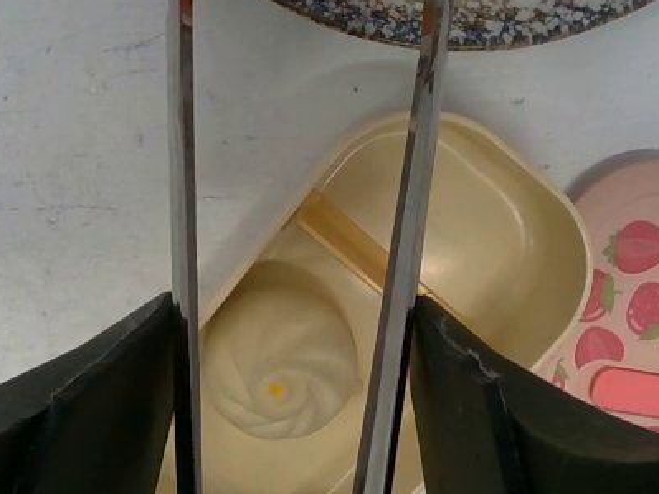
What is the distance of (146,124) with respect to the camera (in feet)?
0.783

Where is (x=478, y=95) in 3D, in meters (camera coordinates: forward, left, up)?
(0.241, -0.055, 0.057)

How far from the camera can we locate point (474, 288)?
25.7 cm

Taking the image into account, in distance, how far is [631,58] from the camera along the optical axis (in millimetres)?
240

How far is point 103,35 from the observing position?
23.0 centimetres

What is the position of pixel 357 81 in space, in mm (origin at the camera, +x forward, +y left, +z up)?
(238, -10, 61)

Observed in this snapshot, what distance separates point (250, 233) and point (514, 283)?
10.4 centimetres

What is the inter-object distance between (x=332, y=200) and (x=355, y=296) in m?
0.039

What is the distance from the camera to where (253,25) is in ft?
0.757

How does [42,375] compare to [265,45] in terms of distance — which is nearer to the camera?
[42,375]

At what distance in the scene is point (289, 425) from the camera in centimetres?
23.1

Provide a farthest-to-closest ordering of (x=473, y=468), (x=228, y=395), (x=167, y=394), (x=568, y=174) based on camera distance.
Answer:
(x=568, y=174) → (x=228, y=395) → (x=167, y=394) → (x=473, y=468)

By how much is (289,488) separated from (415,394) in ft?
0.527

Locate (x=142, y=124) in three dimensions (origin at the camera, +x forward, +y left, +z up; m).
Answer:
(0.239, 0.069, 0.045)

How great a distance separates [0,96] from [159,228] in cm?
7.5

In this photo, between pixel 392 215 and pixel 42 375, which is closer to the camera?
pixel 42 375

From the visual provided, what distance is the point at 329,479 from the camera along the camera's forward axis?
0.278 meters

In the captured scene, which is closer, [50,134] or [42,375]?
[42,375]

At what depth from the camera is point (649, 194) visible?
245 millimetres

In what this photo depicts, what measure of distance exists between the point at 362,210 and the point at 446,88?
0.055 metres

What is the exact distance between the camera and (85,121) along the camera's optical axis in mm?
237

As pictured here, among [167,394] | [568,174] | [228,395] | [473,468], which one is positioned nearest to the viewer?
[473,468]

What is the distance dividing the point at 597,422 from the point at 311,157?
17.9 cm
